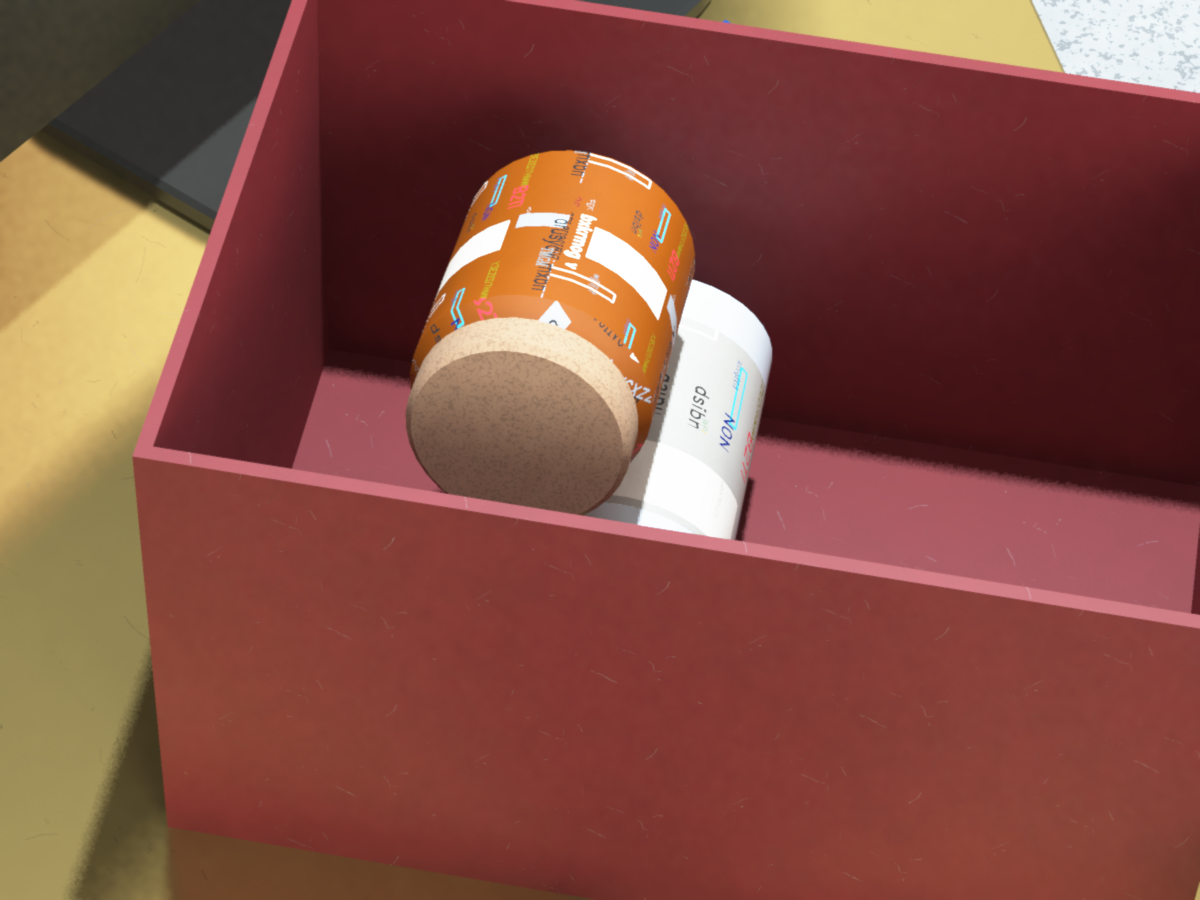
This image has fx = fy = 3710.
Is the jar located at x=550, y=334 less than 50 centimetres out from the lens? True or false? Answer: False.
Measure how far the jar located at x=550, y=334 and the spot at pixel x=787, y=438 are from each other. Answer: About 20.9 centimetres.
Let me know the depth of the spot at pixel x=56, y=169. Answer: About 128.8 centimetres.
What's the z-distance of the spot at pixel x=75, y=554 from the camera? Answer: About 117.6 centimetres.
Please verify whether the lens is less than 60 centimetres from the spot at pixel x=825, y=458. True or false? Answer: False.
